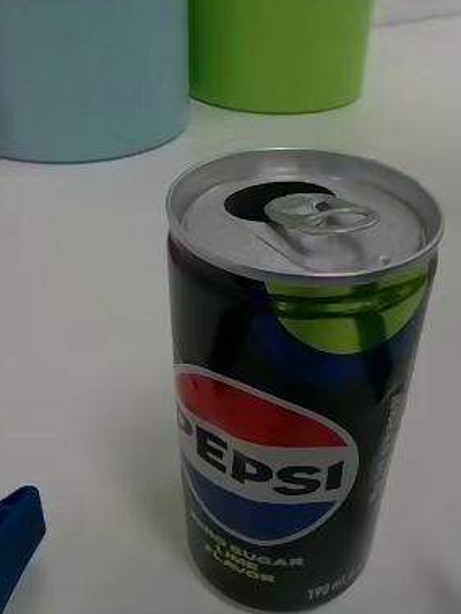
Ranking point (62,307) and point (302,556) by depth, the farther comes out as point (62,307).
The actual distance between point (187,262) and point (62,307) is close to 17.1 centimetres.
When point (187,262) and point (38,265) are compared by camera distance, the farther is point (38,265).
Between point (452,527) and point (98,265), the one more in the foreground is point (452,527).
